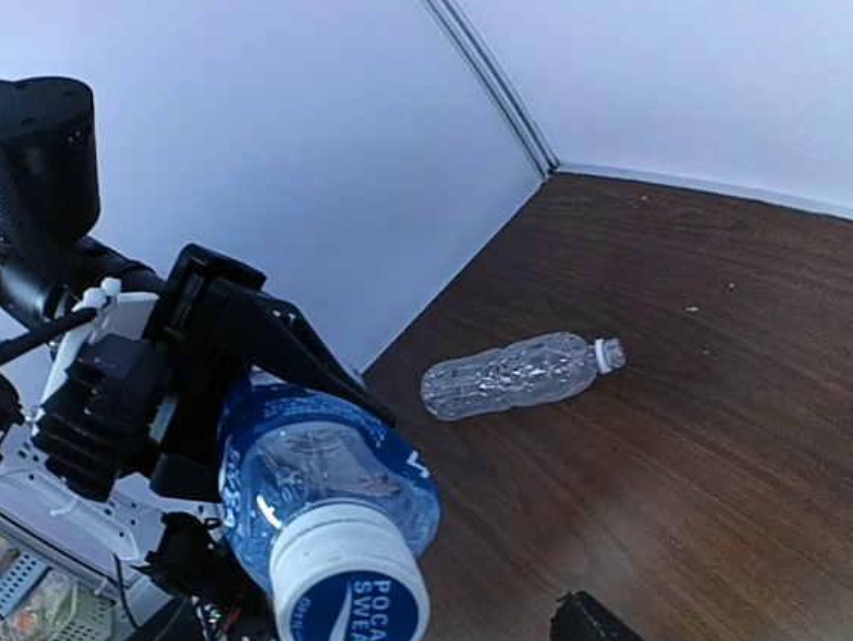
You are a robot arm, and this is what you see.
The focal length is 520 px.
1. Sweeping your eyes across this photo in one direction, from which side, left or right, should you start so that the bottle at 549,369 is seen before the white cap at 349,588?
Right
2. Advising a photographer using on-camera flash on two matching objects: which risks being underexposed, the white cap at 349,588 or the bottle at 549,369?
The bottle
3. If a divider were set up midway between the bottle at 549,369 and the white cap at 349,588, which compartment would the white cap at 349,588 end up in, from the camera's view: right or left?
Left
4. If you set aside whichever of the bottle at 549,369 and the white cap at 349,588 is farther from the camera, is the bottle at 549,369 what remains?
No
